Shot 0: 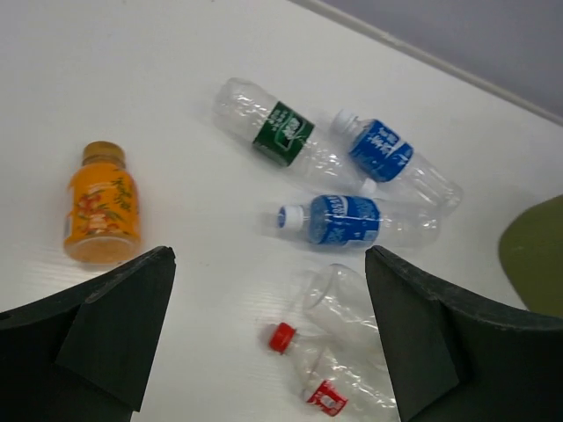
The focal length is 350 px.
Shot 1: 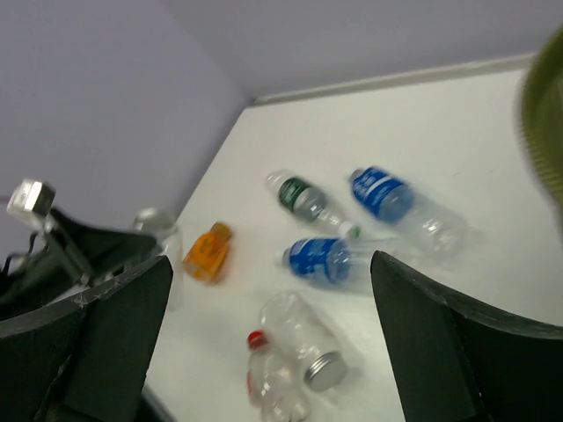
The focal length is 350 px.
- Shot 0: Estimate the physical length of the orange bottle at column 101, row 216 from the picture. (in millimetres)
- ~123 millimeters
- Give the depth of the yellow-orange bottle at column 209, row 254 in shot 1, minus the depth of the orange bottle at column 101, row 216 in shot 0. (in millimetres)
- 363 millimeters
